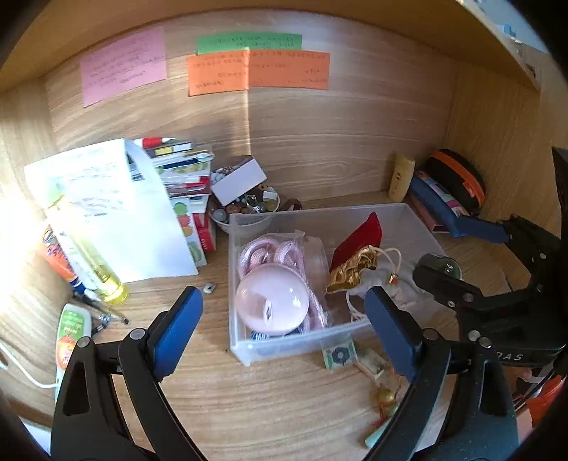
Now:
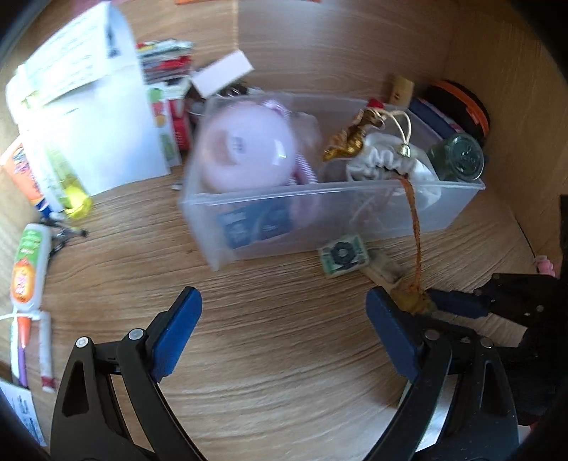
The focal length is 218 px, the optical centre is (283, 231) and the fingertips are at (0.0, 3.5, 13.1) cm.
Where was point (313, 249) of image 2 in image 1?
[319, 350]
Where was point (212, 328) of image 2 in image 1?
[246, 406]
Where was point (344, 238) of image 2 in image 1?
[342, 344]
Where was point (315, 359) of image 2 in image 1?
[319, 423]
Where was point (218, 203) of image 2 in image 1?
[255, 346]
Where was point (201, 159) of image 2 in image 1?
[239, 306]
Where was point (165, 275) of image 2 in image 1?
[208, 368]
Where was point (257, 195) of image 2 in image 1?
[282, 342]
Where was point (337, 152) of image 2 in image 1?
[339, 285]
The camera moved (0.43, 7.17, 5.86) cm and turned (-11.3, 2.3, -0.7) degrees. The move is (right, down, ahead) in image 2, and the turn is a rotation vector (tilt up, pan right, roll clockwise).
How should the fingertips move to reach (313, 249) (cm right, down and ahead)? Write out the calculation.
In image 1: (319, 350)
Lens distortion: too large to triangulate
Depth ≈ 18.0 cm
Right of the camera = (x − centre x) × depth / focal length = (313 − 283) × 18.0 / 218 = 2.5 cm
Down from the camera = (y − centre y) × depth / focal length = (249 − 231) × 18.0 / 218 = 1.5 cm
Offset = (right, down, depth) − fingertips = (2.5, 1.5, 18.0) − (0.0, 3.5, 13.1) = (2.5, -2.0, 4.9) cm
Is that point where the fingertips would close? no
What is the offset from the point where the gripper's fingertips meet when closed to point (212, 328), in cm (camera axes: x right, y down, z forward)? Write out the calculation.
In image 1: (246, 406)
Lens distortion: too large to triangulate
Depth ≈ 13.7 cm
Right of the camera ≈ -5.0 cm
Down from the camera ≈ 6.8 cm
Offset = (right, down, depth) − fingertips = (-5.0, 6.8, 13.7) − (0.0, 3.5, 13.1) = (-5.0, 3.3, 0.6) cm
Is that point where the fingertips would close? no
